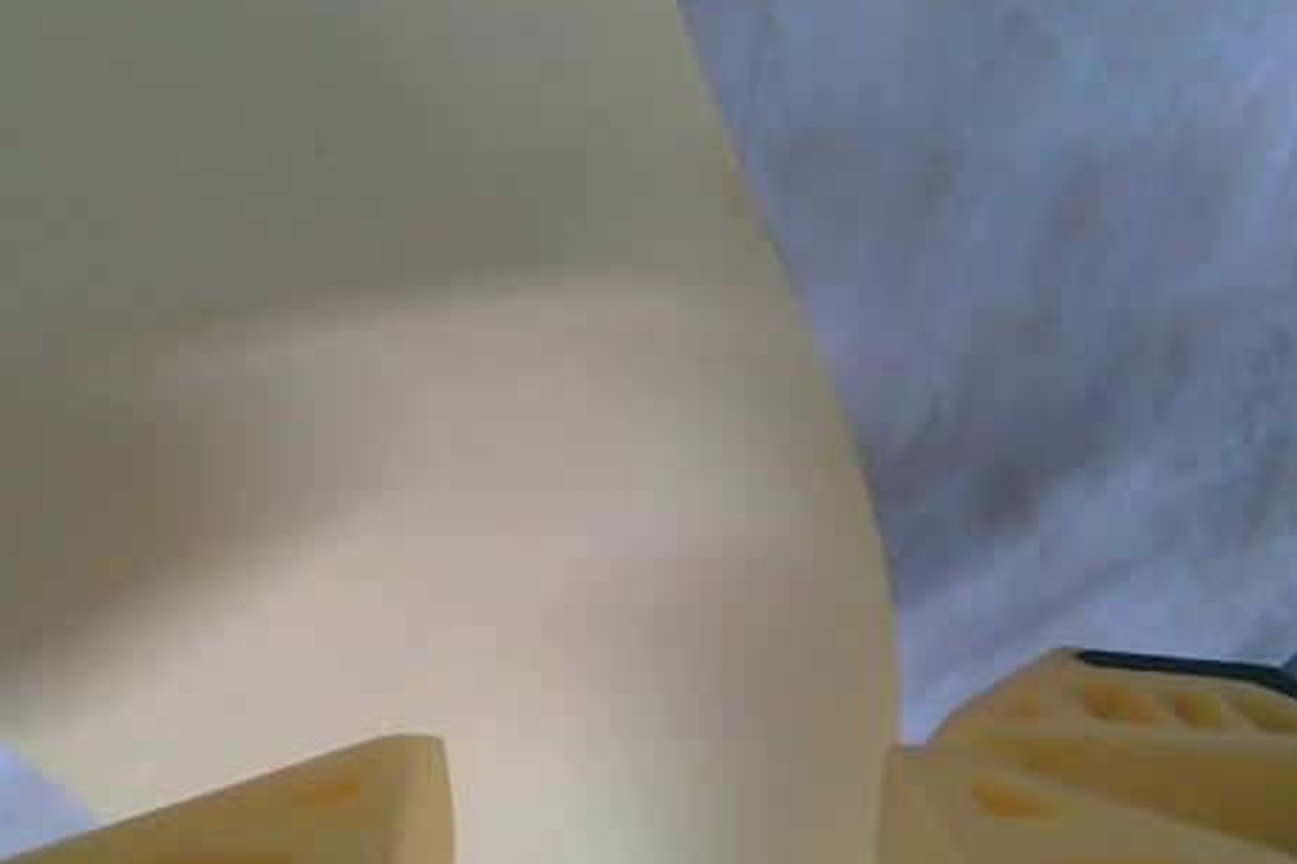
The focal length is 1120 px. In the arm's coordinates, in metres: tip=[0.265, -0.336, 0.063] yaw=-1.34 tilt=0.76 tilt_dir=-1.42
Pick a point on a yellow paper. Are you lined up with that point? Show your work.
Yellow paper: at (295, 364)
Going straight down, the gripper lands at: (371, 540)
Error right in the picture ≈ -0.005 m
Error up in the picture ≈ 0.024 m
Picture right, in the arm's axes = (cos(yaw), sin(yaw)) = (cos(-1.34), sin(-1.34)) = (0.229, -0.973)
Picture up, in the arm's axes = (-sin(yaw), cos(yaw)) = (0.973, 0.229)
Move = error right × picture right + error up × picture up = -0.005 × (0.229, -0.973) + 0.024 × (0.973, 0.229) = (0.022, 0.010) m
Target = tip + move = (0.265, -0.336) + (0.022, 0.010) = (0.287, -0.326) m
Distance to move = √(0.022² + 0.010²) = 0.024 m
Lined up (within 0.02 m)? 0.024 ≥ 0.02, so no
